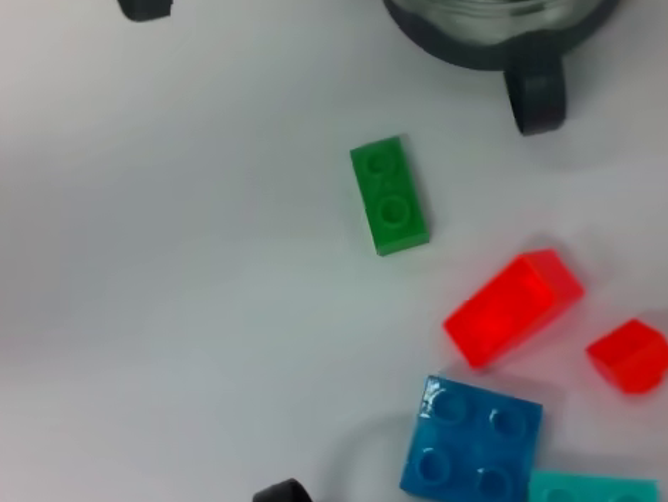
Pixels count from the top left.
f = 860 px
> Camera distance of the spot at pixel 330,140? Use metres. No need to be exact.
0.27
> How far off is the spot at pixel 330,140 from the spot at pixel 253,268? Use metres. No need to be exact.
0.05
> Looking at this photo, what's the depth of the spot at pixel 208,262? Use metres. No need to be exact.
0.26
> Checking: how far is the spot at pixel 654,192 from the spot at pixel 186,344? Use metres. No need to be exact.
0.14
> How far off is the spot at pixel 297,223 from whoever took this picture? Use metres. No need to be exact.
0.26
> How far off is the spot at pixel 186,344 from whoever took this picture? Use metres. No need to be exact.
0.26
